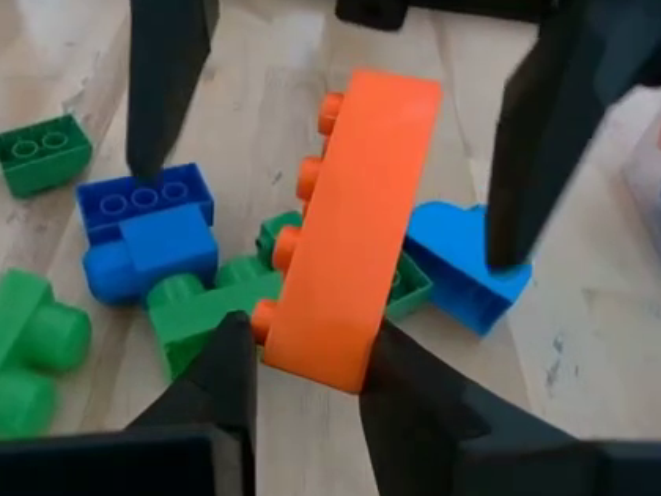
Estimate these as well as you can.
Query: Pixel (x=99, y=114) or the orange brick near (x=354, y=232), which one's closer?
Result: The orange brick near (x=354, y=232)
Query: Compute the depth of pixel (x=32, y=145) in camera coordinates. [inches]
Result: Roughly 10.0 inches
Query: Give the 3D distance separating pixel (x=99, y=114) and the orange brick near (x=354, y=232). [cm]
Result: Roughly 27.4 centimetres
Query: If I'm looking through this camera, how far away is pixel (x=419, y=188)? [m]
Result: Roughly 0.322 metres
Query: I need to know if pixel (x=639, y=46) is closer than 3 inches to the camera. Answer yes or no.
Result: No
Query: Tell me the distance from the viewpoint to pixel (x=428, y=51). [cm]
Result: Roughly 43.0 centimetres
